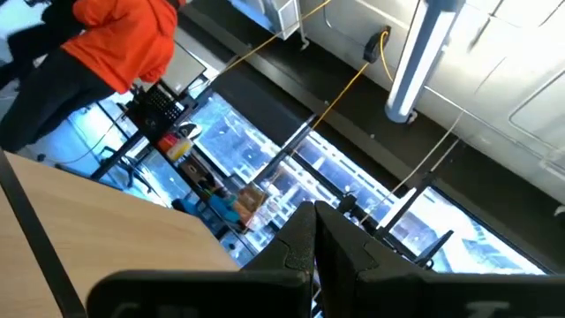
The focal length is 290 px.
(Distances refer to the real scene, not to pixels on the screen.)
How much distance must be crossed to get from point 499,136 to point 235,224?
2537 millimetres

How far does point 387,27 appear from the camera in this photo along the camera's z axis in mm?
2651

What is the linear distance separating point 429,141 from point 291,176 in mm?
1670

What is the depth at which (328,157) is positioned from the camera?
3.609m

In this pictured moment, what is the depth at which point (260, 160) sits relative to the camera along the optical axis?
3818 mm

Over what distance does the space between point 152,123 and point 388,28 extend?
2.286m

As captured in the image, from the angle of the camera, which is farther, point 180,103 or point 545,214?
point 545,214

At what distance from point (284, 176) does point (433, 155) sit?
5.782 ft

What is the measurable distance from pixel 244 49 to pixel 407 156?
2603 millimetres

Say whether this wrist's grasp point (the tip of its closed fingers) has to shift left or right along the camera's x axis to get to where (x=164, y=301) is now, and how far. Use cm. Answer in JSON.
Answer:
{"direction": "left", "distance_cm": 2.5}

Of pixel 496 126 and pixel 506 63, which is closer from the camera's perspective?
pixel 506 63

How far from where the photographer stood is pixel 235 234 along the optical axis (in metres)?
2.394

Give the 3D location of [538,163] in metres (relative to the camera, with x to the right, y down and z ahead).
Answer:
(2.320, 0.022, 2.588)

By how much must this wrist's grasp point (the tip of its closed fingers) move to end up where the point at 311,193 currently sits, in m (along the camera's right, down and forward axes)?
(0.318, 0.377, 3.485)

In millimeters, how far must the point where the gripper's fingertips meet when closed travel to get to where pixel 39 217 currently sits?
226

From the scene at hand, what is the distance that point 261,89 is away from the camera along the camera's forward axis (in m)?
4.004

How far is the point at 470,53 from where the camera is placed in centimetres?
219.6

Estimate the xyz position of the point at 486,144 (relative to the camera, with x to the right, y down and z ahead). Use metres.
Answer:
(2.026, -0.171, 2.838)

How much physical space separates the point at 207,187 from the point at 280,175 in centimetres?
154.7

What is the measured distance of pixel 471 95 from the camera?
2.505 meters

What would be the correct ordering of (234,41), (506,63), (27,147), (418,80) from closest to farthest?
1. (418,80)
2. (506,63)
3. (27,147)
4. (234,41)

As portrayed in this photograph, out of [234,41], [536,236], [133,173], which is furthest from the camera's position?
[234,41]

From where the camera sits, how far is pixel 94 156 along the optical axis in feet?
10.340

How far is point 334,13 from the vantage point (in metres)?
3.026

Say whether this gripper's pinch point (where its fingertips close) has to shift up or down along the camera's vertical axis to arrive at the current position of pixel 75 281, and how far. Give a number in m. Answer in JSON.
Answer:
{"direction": "down", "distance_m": 0.063}

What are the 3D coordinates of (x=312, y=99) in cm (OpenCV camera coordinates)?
(34.3, -78.7, 362.4)
